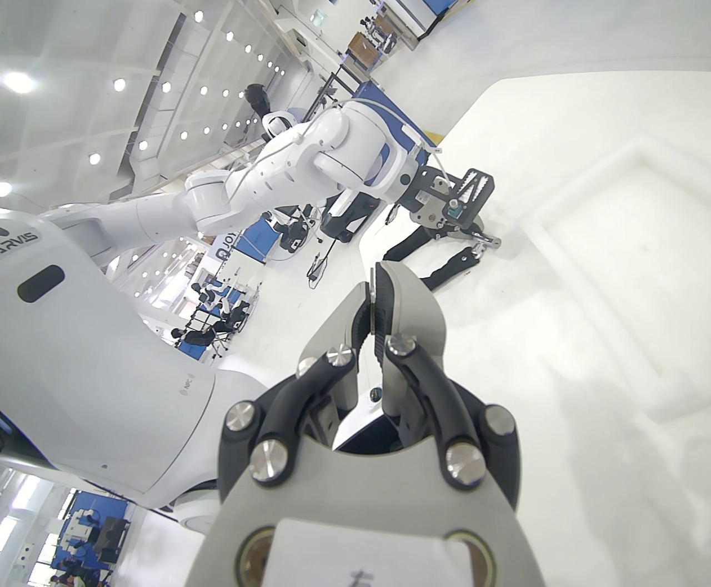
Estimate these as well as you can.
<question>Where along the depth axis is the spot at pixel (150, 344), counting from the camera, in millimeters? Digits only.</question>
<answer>409</answer>
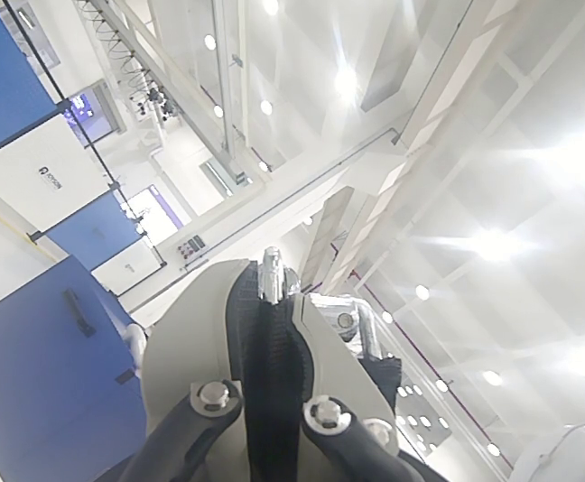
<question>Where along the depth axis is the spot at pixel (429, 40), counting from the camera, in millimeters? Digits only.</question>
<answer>4278</answer>
